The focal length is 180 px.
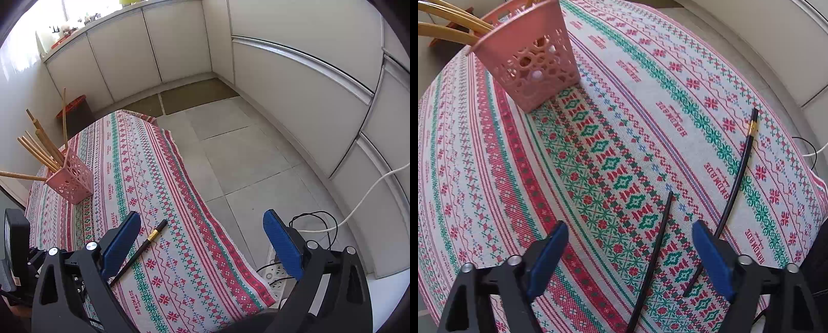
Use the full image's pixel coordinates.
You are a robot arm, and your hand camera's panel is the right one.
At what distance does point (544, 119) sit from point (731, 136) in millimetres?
182

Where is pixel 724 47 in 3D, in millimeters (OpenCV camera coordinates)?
(412, -505, 563)

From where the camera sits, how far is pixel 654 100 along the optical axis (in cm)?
16.7

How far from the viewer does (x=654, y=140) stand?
0.155 m

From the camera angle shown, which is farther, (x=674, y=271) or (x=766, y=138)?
(x=766, y=138)

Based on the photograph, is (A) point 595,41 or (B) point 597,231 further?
(A) point 595,41

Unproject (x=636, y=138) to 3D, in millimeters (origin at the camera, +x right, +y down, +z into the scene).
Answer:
(11, -24, 156)

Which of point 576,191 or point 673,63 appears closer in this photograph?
point 576,191

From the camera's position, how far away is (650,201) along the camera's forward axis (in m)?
0.140

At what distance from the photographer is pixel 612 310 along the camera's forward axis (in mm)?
116

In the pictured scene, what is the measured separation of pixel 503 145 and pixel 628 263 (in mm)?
163

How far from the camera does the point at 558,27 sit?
0.104 meters

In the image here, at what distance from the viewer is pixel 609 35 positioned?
0.201 metres

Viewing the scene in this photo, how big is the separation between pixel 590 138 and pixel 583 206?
5.7 centimetres

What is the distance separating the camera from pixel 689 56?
186 mm

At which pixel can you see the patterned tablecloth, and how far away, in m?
(491,171), 0.152 m

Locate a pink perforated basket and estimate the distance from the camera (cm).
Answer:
(530, 63), 12.1 cm

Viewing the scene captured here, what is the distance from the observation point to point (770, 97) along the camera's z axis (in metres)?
0.491

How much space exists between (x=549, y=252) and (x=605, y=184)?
7.5 cm
